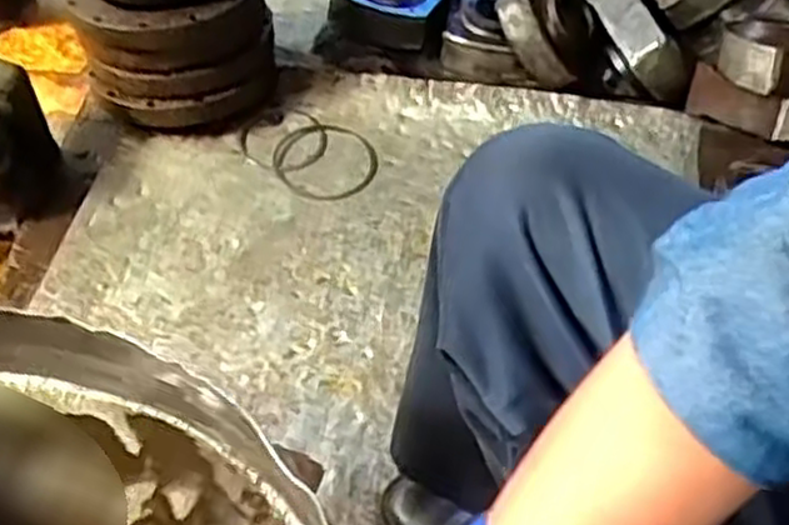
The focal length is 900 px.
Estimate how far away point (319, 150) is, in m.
1.266
